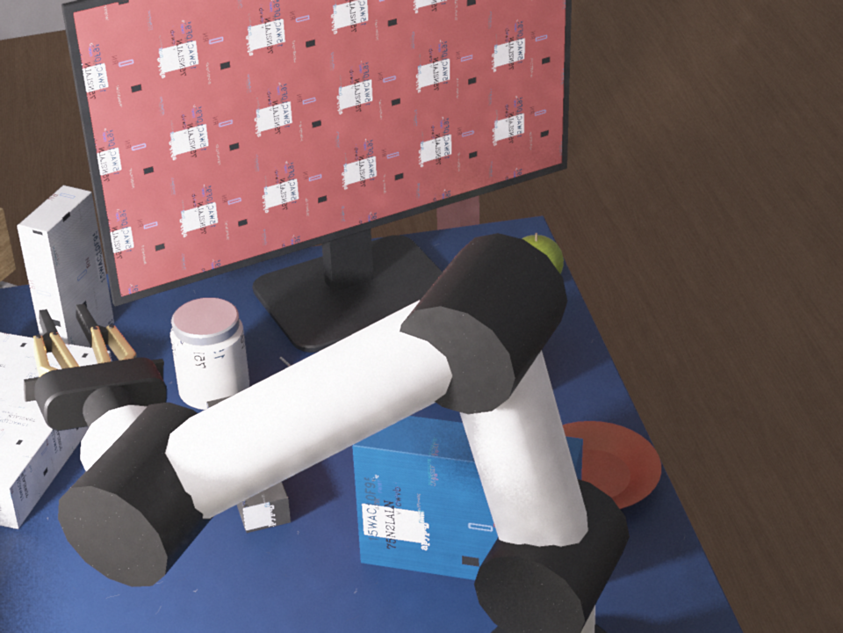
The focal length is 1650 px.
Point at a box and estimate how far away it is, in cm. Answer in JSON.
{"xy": [66, 262], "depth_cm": 186.2}
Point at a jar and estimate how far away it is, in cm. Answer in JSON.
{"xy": [209, 351], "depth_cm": 179.4}
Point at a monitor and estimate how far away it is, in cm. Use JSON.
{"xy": [307, 138], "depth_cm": 186.1}
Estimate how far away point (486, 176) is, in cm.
201.4
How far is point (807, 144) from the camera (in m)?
3.713
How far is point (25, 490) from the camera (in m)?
1.703
